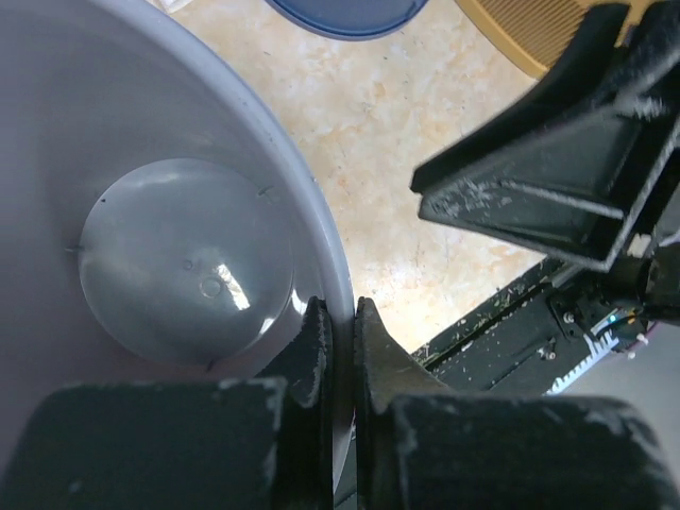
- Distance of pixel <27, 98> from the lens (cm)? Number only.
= 15.1
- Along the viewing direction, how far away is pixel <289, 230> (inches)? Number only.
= 7.8
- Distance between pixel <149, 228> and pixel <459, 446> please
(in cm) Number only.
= 20.0
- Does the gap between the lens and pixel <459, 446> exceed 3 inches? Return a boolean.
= False
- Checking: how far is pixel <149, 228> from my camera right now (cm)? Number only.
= 20.0
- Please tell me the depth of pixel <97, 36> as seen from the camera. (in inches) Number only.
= 5.0
